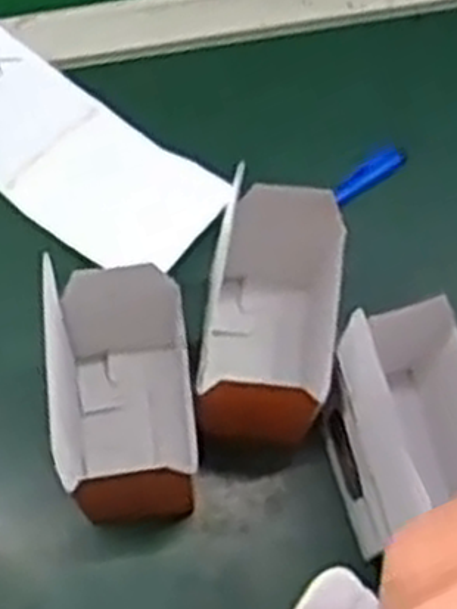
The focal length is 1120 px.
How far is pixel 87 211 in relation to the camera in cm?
70.1

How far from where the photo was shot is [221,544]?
2.129 feet

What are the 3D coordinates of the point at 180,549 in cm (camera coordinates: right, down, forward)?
(-2.8, 13.7, 64.8)

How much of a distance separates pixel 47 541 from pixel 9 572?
27 millimetres

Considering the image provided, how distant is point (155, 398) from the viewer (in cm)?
65.4

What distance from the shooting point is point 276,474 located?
2.144 ft

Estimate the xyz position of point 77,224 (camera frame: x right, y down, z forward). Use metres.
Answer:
(-0.095, -0.050, 0.697)

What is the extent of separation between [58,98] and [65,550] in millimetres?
284

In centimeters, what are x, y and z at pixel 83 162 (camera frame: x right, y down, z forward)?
(-9.3, -9.0, 70.8)

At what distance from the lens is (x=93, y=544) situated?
2.124 feet

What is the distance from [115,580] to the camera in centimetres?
64.2

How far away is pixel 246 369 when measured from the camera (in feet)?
2.194

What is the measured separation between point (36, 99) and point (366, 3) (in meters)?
0.234

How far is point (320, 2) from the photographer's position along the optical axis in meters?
0.755

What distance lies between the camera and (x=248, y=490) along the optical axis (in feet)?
2.142
